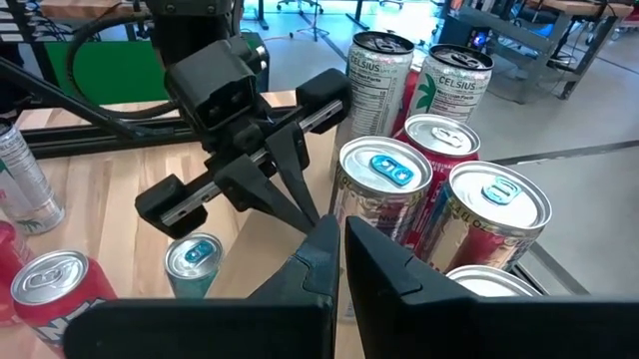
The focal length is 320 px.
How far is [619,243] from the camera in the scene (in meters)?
1.724

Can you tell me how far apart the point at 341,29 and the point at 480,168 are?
423.3cm

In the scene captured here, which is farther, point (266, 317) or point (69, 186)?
point (69, 186)

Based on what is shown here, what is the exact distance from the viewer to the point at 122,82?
137.2cm

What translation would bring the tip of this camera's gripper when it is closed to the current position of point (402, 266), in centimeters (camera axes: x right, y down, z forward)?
(0.8, 0.1, -4.0)

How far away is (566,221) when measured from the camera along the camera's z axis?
1.821 meters

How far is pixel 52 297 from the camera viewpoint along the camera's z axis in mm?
263

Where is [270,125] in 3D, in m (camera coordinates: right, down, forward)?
(-0.037, -0.040, 0.252)

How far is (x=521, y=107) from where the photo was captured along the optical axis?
2874 millimetres

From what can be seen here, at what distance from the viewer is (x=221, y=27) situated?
0.809 ft

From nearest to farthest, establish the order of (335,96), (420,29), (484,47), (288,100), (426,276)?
(426,276) < (335,96) < (288,100) < (484,47) < (420,29)

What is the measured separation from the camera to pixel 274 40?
3494 millimetres

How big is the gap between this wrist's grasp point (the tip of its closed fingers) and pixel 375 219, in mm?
72

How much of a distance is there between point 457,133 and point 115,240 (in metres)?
0.460

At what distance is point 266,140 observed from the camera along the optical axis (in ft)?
0.779

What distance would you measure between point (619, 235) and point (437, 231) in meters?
2.275

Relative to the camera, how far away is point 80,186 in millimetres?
525

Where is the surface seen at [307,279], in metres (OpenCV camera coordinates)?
(-0.002, 0.020, 0.064)

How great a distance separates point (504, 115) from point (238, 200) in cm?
302.1

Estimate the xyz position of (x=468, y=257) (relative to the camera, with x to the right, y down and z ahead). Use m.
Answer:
(0.080, 0.043, 0.171)

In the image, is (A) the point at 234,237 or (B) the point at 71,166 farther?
(B) the point at 71,166

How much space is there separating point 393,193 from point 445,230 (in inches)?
1.45

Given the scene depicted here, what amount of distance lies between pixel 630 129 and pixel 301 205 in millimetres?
3673

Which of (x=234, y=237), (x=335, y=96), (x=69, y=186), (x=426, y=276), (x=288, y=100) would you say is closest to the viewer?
(x=426, y=276)

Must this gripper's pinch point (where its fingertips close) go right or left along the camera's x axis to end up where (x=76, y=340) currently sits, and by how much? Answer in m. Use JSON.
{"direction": "left", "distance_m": 0.036}

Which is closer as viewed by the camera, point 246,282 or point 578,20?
point 246,282

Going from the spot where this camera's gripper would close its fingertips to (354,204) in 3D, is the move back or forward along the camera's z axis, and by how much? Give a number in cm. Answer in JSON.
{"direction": "forward", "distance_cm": 7.0}
